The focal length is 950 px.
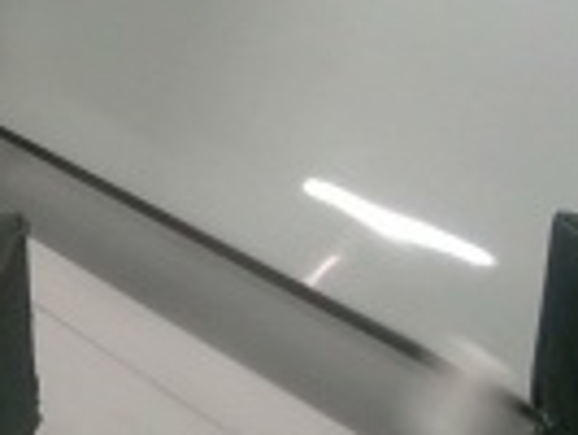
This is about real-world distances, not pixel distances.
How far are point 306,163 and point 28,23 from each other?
9.7cm

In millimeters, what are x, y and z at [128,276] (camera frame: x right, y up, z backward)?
(-43, -16, -249)

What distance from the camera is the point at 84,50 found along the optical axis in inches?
9.59

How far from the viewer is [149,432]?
21.1 centimetres

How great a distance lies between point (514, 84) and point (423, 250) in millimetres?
37

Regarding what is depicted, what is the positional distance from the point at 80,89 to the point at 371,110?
0.082 m

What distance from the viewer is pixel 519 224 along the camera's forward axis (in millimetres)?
186

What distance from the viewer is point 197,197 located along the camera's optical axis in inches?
8.73

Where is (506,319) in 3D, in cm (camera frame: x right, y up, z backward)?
(4.1, -2.0, -18.5)

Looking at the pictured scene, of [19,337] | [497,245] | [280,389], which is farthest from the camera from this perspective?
[280,389]

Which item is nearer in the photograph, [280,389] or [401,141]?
[401,141]

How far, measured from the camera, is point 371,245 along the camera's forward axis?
0.200 meters

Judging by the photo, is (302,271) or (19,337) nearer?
(19,337)

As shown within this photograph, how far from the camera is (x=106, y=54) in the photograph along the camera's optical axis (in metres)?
0.240

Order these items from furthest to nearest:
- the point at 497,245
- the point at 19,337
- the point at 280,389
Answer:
1. the point at 280,389
2. the point at 497,245
3. the point at 19,337

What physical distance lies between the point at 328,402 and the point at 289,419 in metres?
0.010

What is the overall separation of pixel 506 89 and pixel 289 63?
50mm

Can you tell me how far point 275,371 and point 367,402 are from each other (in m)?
0.023

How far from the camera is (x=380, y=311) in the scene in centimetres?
19.7

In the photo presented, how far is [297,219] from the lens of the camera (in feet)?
0.684

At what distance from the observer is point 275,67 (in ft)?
0.707

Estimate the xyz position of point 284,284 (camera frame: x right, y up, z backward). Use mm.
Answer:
(-1, -15, -209)
